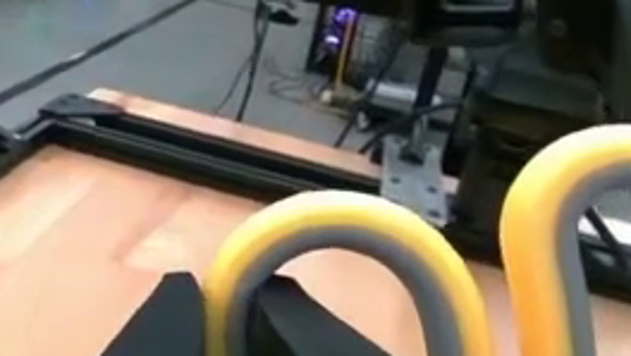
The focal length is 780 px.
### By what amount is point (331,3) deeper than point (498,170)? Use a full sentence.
The depth gap between point (498,170) and the farther point (331,3) is 49.7 centimetres.

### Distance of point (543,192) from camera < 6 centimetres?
No.

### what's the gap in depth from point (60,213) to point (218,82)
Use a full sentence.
With point (60,213) set to zero depth, point (218,82) sits at 321.7 centimetres.

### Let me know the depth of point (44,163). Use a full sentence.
The depth of point (44,163) is 58.3 centimetres.

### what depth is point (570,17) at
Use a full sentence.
Point (570,17) is at a depth of 22.7 centimetres.

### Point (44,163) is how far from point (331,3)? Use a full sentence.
The real-world distance between point (331,3) and point (44,163) is approximately 62.2 centimetres.

